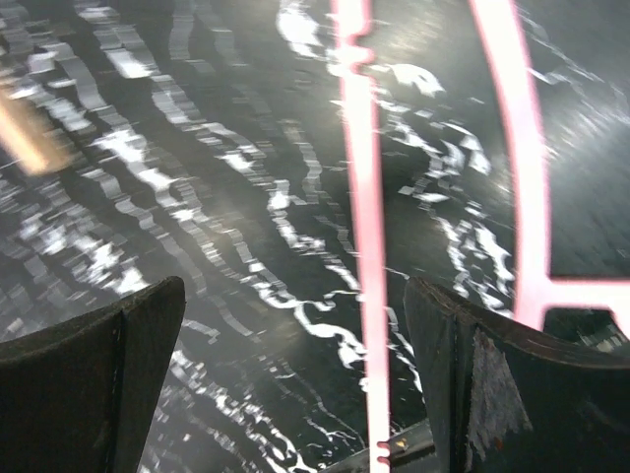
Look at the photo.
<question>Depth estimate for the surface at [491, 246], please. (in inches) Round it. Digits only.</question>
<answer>9</answer>
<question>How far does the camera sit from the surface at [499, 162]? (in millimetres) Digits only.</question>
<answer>221</answer>
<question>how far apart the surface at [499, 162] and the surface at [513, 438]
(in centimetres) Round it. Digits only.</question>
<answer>18</answer>
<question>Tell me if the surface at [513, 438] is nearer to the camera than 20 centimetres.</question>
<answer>Yes.</answer>
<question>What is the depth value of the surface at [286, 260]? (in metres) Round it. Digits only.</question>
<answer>0.28</answer>
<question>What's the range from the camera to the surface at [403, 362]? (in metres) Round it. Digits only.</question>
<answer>0.29</answer>
